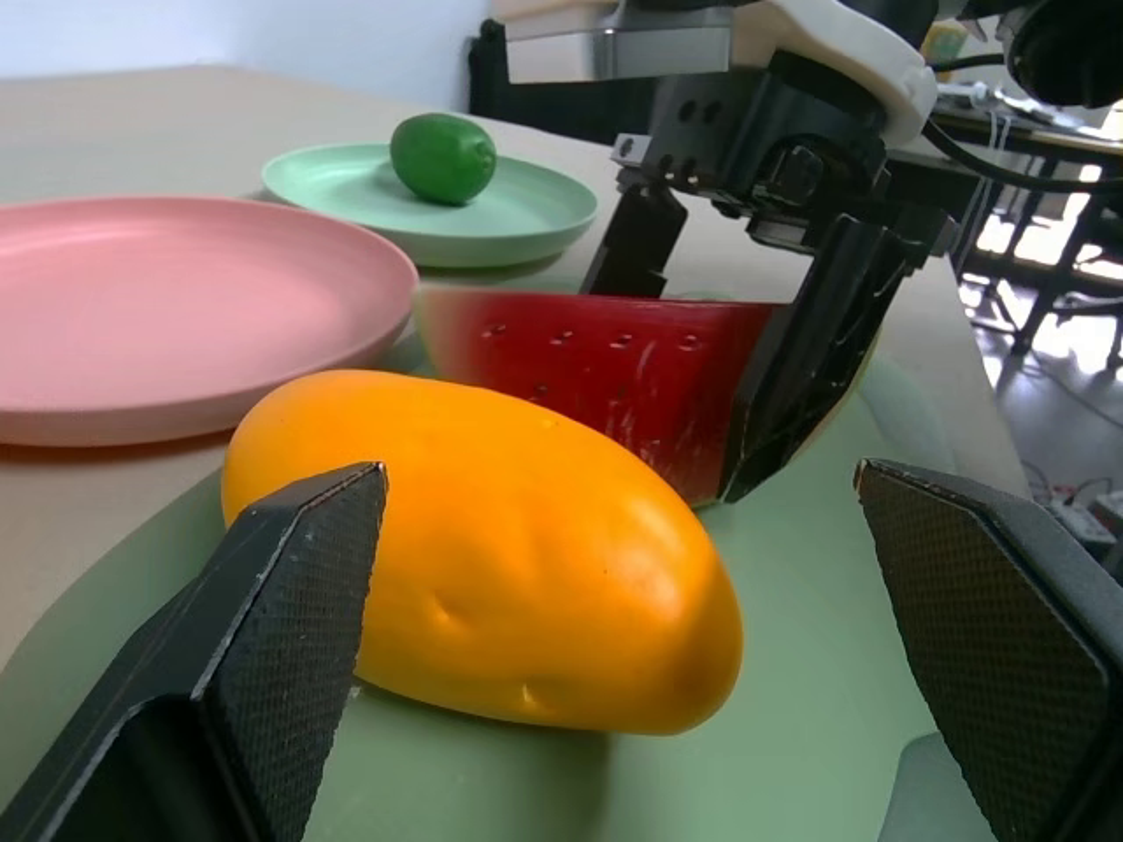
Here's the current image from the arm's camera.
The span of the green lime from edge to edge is 62 mm.
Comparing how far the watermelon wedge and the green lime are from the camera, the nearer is the watermelon wedge.
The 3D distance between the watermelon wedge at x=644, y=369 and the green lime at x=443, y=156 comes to 276 mm.
